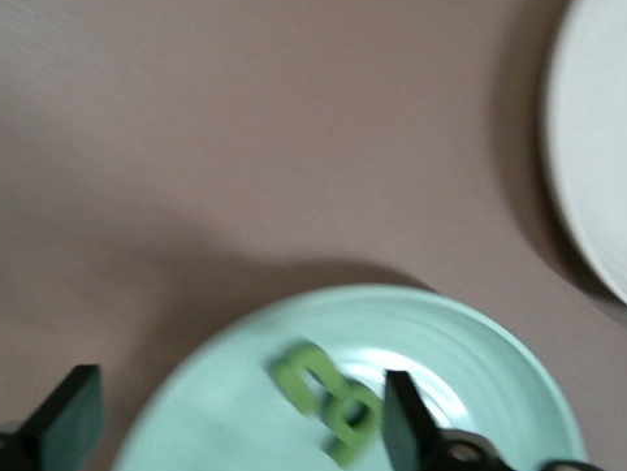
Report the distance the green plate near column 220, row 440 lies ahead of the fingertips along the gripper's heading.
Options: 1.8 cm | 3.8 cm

3.8 cm

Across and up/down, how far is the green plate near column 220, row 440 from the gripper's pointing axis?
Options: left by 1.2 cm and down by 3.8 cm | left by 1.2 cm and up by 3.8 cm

left by 1.2 cm and down by 3.8 cm

